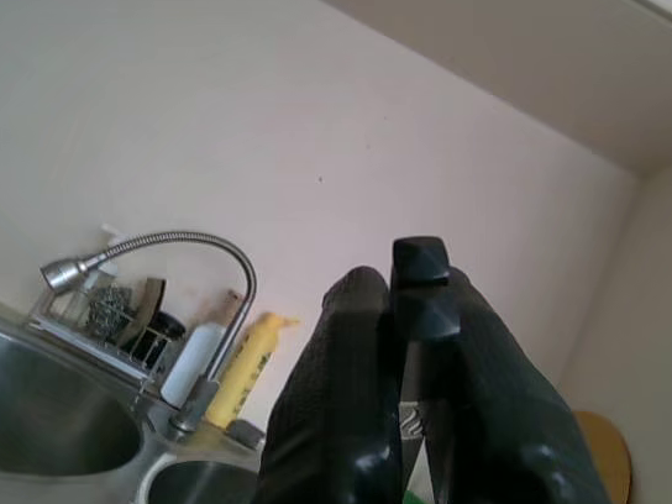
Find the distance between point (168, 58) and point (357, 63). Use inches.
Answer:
Roughly 13.3 in.
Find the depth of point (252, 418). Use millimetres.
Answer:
Roughly 818 mm.
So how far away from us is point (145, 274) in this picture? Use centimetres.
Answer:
Roughly 85.3 cm.
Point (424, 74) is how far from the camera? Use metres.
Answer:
Roughly 0.931 m.
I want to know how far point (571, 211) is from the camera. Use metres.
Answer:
Roughly 0.916 m.
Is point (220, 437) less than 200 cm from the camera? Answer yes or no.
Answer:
Yes.
